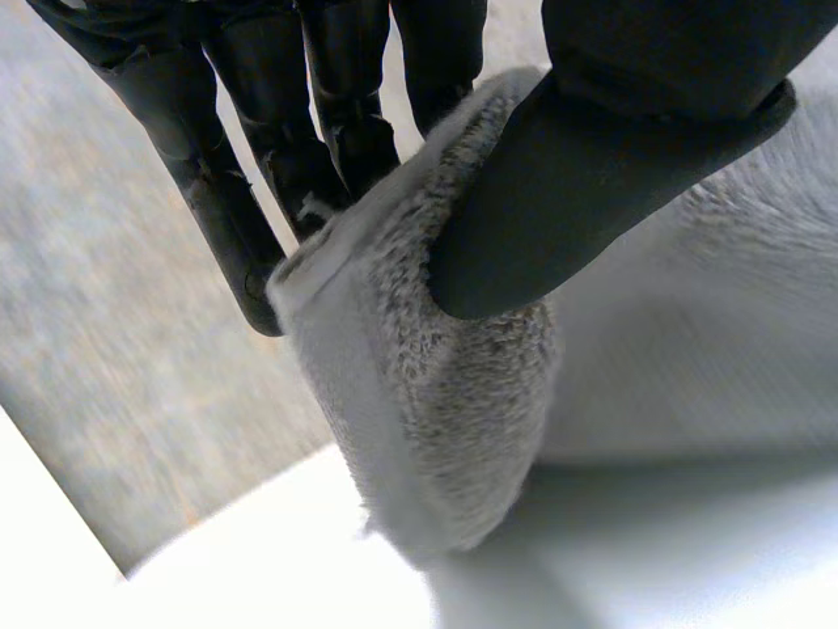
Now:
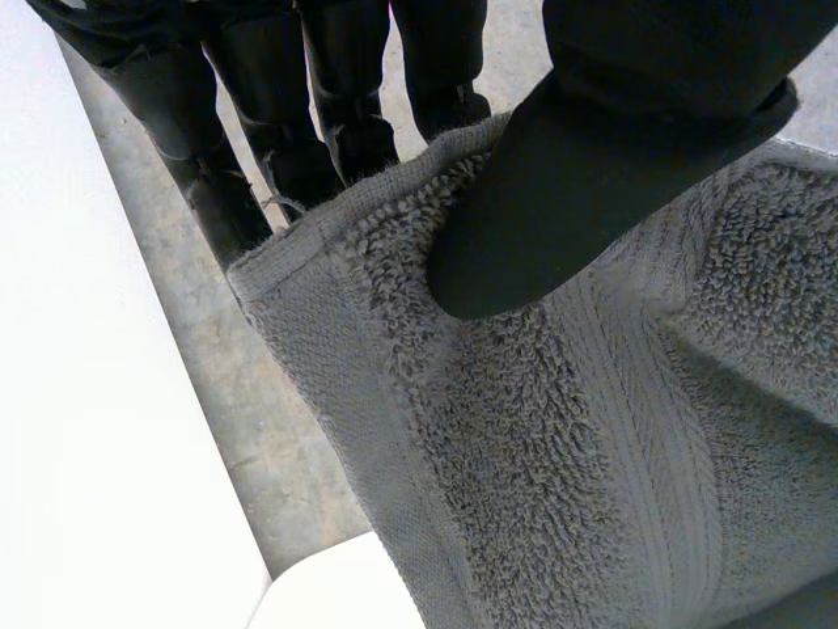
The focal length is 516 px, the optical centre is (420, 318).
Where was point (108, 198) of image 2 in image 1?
out of view
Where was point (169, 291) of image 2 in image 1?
out of view
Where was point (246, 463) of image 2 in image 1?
[73, 457]
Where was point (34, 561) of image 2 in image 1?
out of view
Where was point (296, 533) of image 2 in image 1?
[148, 522]
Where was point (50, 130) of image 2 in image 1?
out of view
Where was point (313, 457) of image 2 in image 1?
[154, 438]
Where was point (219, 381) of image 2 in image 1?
[22, 371]
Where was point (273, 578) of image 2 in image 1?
[128, 576]
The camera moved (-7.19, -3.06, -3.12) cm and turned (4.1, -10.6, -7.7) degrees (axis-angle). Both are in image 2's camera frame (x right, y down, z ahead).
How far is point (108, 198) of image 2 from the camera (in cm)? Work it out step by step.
In image 1: out of view, so can't triangulate
Depth by eye ≈ 58.4 cm
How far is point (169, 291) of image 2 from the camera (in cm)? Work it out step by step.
In image 1: out of view, so can't triangulate
Depth by eye ≈ 62.3 cm
